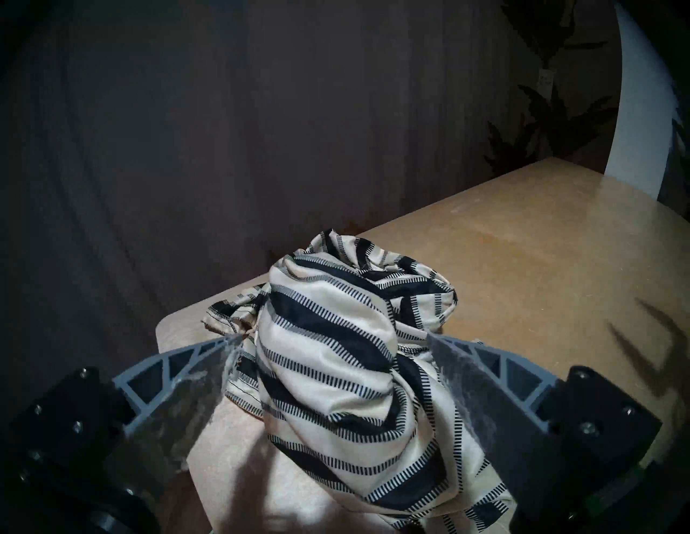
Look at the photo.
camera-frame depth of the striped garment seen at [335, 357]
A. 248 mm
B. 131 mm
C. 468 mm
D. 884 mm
B
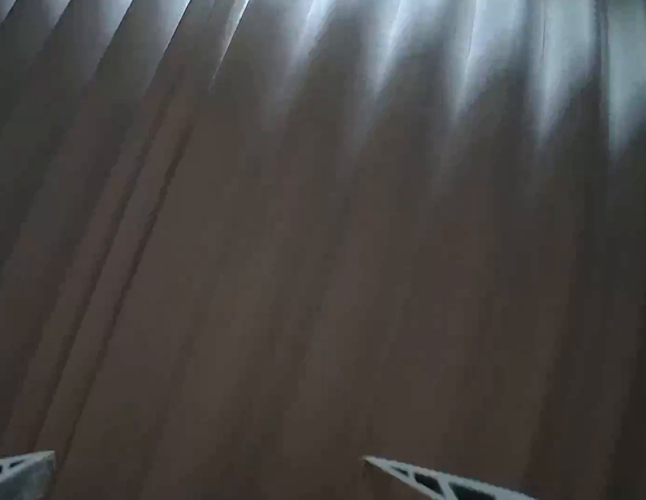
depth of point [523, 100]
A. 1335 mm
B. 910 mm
A
